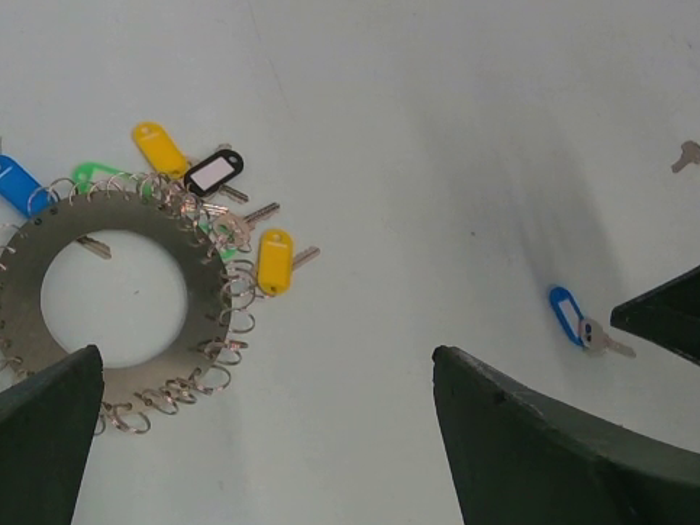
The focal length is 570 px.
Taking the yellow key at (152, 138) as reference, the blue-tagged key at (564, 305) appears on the right side in the photo.
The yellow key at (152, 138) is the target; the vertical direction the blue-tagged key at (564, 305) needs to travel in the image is up.
